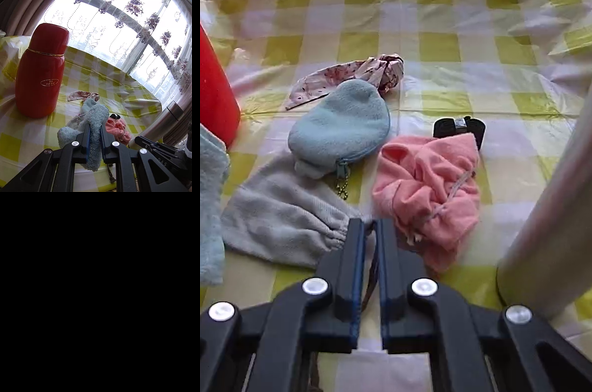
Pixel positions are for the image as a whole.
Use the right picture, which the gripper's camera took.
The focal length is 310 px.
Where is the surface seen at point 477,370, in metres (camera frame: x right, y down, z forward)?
(0.018, 0.038, 0.057)

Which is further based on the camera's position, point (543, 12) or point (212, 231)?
point (543, 12)

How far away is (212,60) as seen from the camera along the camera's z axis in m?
0.246

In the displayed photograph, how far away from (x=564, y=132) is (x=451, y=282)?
0.703 feet

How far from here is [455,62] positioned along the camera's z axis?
372mm

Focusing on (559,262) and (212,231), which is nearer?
(559,262)

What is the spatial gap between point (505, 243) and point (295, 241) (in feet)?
0.523

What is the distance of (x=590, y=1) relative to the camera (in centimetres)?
34.0

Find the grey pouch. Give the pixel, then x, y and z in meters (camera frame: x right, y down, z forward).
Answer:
(289, 220), at (-0.083, 0.021, 0.231)

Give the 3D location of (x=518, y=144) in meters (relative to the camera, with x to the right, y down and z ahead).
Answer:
(0.125, -0.049, 0.292)

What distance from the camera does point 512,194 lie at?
0.256 m

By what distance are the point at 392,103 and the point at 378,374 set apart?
271 millimetres

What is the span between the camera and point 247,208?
0.795 ft

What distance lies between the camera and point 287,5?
15.50 inches

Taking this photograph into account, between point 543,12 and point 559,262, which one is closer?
point 559,262

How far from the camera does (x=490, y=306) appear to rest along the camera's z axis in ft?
0.654

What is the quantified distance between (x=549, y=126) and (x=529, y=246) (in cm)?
20.6

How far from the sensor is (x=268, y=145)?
11.78 inches
